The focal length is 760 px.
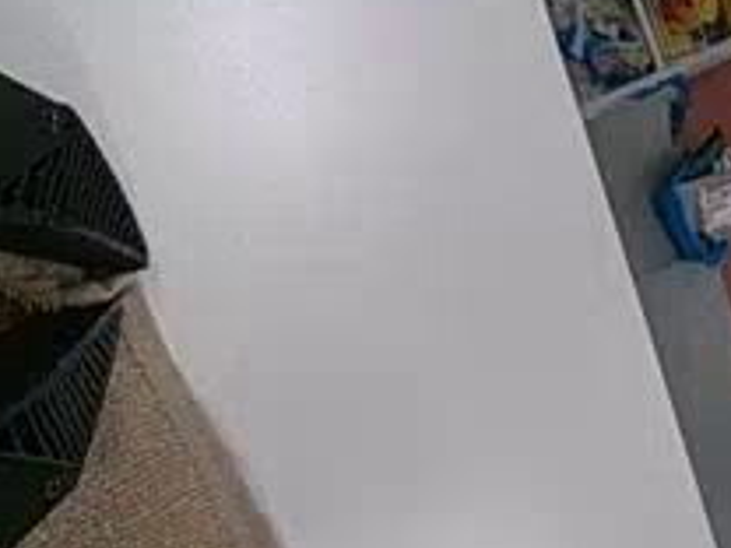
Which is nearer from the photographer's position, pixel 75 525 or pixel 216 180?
pixel 75 525

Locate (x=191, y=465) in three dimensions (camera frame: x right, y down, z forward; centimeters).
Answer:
(-4.4, 4.9, 19.3)

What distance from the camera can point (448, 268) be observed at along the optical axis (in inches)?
10.11

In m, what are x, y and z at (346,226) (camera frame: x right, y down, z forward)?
(-0.006, -0.014, 0.236)

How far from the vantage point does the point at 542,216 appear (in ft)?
0.95

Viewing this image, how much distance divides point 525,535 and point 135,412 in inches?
5.60

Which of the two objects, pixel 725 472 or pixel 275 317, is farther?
pixel 725 472

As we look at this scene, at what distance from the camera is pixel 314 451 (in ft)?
0.71

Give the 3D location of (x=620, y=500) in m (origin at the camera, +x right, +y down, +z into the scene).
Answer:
(0.098, 0.087, 0.287)

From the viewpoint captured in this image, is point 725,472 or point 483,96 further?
point 725,472

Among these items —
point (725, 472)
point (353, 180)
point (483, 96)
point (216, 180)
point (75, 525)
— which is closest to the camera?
point (75, 525)

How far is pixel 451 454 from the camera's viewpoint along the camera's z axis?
0.800 feet

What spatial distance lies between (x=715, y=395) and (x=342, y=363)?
1761mm

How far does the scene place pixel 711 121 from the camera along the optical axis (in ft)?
6.47

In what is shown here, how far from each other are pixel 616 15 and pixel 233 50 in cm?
131.6

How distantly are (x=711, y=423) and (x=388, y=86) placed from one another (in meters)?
1.73

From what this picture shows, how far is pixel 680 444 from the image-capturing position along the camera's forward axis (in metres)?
0.32

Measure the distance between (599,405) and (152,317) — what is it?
6.97 inches

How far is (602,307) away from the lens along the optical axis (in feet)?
0.99

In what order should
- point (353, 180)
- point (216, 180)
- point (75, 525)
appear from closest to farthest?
point (75, 525)
point (216, 180)
point (353, 180)

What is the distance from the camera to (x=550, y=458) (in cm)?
26.9

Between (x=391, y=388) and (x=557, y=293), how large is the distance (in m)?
0.09

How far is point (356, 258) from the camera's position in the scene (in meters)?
0.24
